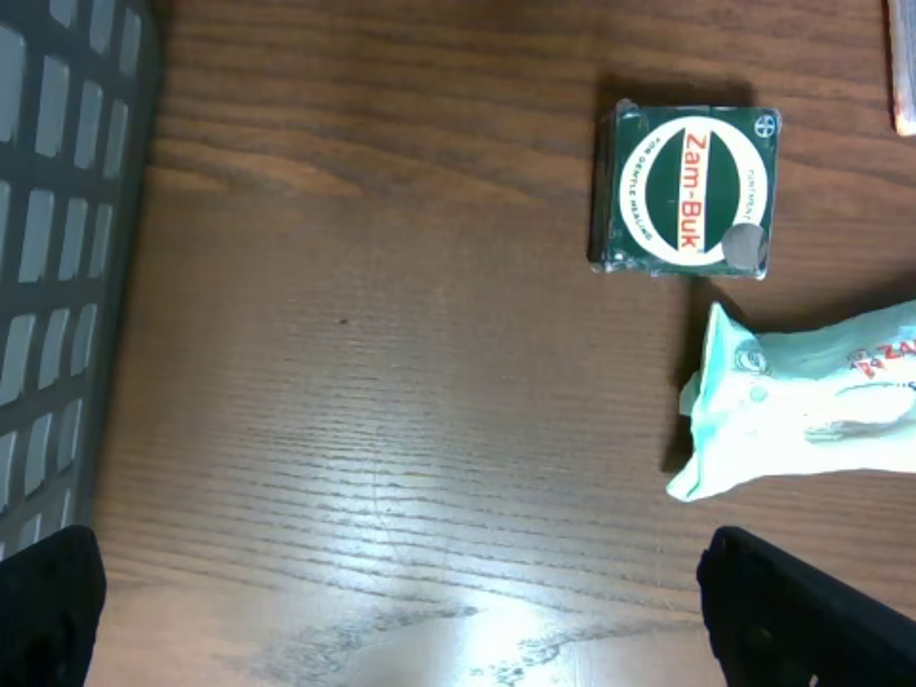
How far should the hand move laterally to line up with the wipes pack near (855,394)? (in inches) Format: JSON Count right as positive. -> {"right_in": 6.7}
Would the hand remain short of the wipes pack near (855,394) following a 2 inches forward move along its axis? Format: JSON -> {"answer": true}
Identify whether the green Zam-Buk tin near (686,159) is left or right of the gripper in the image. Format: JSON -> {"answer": "right"}
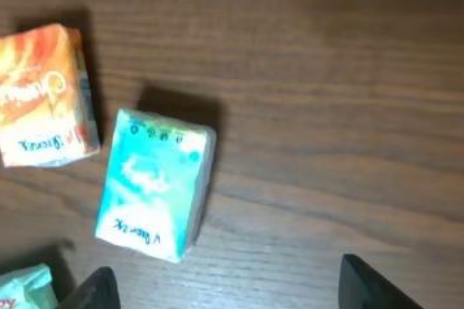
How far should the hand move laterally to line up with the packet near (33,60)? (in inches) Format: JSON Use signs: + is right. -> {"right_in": -4.0}
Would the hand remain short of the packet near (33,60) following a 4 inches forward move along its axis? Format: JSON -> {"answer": true}
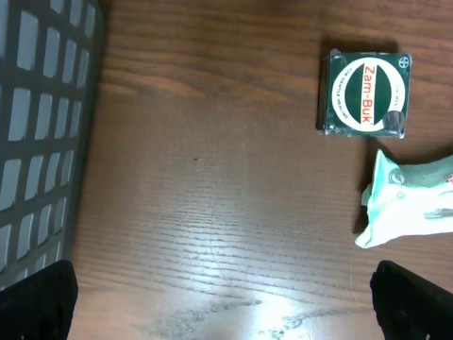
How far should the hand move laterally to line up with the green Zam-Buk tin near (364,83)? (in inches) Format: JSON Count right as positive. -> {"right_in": 4.3}
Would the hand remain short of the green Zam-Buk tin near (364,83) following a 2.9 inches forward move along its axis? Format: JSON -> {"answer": true}
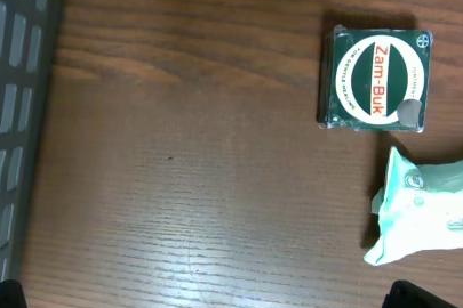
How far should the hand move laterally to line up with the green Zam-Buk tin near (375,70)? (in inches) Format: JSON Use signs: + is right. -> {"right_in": 4.3}
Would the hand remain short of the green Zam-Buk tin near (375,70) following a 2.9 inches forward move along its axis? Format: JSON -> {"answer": true}
